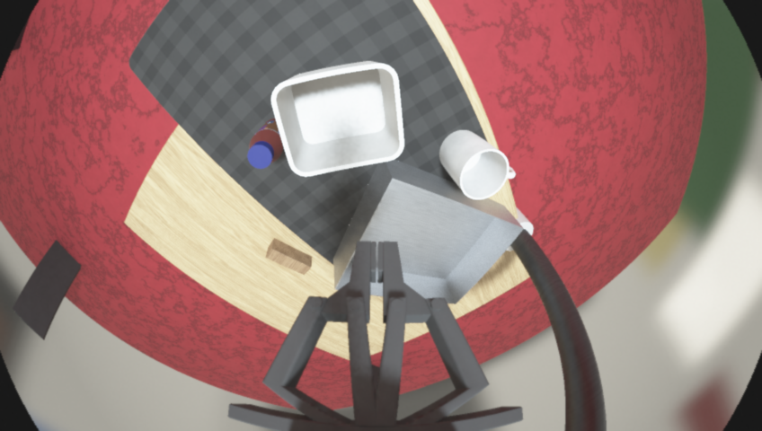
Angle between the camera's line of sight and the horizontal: 52°
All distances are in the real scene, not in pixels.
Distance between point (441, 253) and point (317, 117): 382 mm
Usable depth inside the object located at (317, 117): 95 mm
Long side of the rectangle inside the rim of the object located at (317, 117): 121 mm
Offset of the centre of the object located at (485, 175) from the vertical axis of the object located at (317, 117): 213 mm
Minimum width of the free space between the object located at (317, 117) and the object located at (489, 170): 96 mm
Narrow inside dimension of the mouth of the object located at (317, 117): 101 mm
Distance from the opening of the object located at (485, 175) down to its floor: 80 mm
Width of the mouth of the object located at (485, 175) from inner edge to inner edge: 76 mm
